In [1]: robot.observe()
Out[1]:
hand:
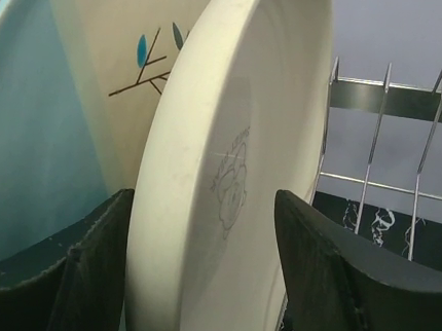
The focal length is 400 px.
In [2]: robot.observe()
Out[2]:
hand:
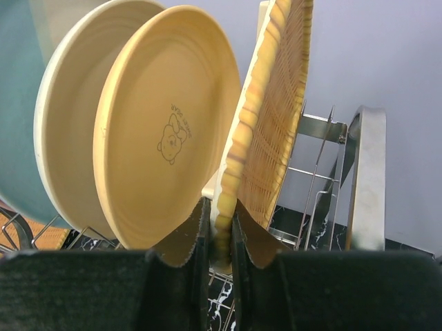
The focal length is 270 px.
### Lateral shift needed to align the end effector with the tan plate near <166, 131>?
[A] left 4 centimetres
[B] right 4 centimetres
[A] left 4 centimetres

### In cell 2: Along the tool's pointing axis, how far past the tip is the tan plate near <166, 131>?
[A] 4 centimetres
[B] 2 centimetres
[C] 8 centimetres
[C] 8 centimetres

